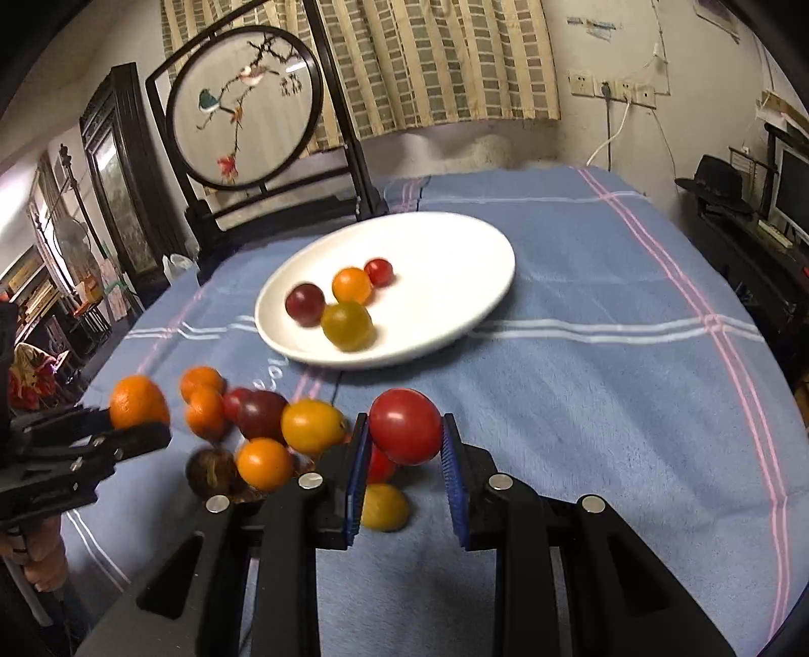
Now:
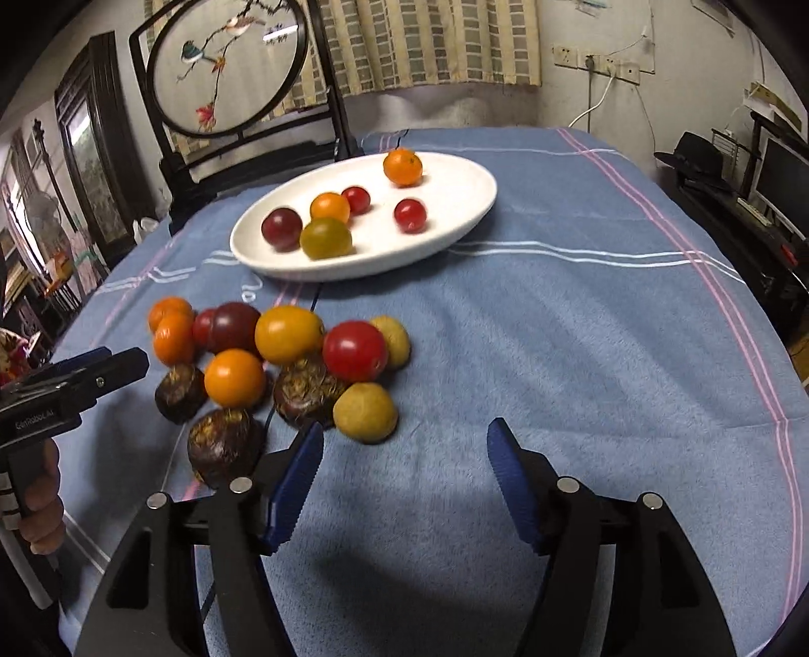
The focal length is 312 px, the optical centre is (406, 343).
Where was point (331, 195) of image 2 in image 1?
[353, 271]
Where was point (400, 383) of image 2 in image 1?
[413, 482]
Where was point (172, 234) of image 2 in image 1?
[200, 284]
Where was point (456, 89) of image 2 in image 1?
[476, 127]
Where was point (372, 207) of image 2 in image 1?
[394, 279]
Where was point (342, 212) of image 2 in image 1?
[363, 289]
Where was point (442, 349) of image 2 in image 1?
hidden
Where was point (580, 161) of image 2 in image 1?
[600, 209]
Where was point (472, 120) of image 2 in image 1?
[494, 157]
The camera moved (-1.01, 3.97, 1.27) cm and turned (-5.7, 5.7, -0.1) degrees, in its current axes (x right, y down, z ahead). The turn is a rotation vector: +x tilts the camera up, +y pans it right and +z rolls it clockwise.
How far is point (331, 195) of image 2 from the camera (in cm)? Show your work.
Same point in image 1: (353, 271)
Lens distortion: too large to triangulate
Depth: about 25.3 cm
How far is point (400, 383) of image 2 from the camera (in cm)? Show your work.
Same point in image 1: (413, 482)
Lens distortion: too large to triangulate
Depth: about 16.2 cm
